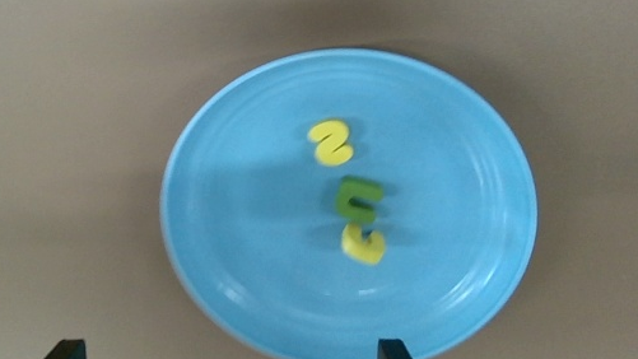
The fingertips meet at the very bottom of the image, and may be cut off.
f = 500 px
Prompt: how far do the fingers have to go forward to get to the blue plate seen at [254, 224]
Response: ~4.8 in

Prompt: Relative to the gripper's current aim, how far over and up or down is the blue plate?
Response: 0.1 in to the right / 0.6 in up

